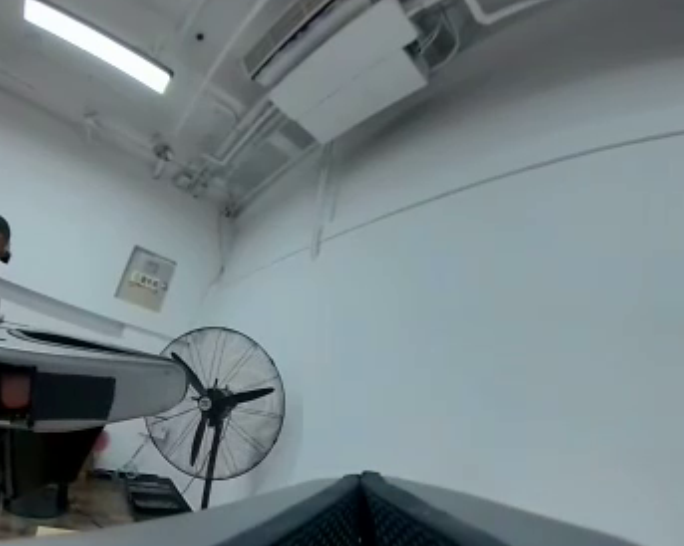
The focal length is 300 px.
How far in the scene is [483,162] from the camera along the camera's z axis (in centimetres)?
122.1

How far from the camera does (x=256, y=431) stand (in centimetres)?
128.4

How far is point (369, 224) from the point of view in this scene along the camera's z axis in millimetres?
1597

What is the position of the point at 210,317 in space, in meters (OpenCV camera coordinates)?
(-1.259, 0.399, 2.757)

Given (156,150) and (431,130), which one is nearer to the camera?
(431,130)

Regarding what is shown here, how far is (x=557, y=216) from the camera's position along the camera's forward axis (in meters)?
0.876

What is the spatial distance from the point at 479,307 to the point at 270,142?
221.8cm

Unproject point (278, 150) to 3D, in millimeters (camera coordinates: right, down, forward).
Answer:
(-550, -1061, 2567)

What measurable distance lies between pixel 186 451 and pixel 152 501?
4.181 feet

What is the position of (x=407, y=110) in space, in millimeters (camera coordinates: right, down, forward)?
(409, -1072, 1878)

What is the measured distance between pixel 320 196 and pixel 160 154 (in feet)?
4.863

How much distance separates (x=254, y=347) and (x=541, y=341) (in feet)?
4.026

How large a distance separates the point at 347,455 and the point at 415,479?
0.322 m

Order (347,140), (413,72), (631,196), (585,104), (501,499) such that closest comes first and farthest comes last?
(501,499)
(631,196)
(585,104)
(413,72)
(347,140)

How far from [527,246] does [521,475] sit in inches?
28.29

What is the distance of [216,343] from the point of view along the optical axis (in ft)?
4.713

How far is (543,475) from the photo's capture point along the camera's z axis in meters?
0.571

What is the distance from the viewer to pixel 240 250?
2.884 metres

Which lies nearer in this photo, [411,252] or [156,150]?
[411,252]

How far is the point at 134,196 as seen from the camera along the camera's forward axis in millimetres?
2678

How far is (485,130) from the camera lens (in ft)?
4.253

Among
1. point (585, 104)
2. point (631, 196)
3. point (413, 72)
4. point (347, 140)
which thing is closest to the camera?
point (631, 196)

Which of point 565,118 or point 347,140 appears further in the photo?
point 347,140
